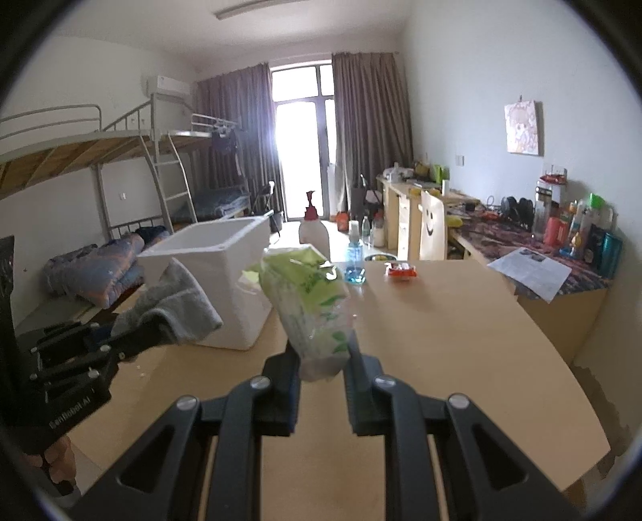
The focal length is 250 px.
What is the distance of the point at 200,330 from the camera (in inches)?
6.23

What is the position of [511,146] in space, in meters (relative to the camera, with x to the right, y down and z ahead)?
(1.062, -0.713, 0.929)

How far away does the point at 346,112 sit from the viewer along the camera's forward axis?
293.2 cm

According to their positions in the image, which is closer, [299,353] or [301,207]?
[299,353]

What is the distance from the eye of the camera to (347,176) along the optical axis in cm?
330.1

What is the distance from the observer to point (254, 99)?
2.933m

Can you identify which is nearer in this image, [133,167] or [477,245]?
[477,245]

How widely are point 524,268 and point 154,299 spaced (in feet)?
2.471

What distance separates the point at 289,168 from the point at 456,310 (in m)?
3.633

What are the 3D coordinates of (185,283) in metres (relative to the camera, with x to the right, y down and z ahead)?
(-0.108, 0.008, 0.175)

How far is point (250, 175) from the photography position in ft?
11.083

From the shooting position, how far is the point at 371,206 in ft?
9.658

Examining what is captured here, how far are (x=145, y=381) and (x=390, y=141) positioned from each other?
12.080ft

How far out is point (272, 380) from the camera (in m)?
0.080

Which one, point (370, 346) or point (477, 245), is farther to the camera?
point (477, 245)

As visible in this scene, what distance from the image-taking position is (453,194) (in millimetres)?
1619

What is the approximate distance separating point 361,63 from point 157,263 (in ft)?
12.747

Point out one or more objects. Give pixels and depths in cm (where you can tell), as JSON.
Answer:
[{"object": "glass door", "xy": [303, 156]}, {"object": "tan tabletop", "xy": [462, 321], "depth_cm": 36.2}, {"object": "cluttered desk", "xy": [502, 233], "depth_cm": 76.0}]
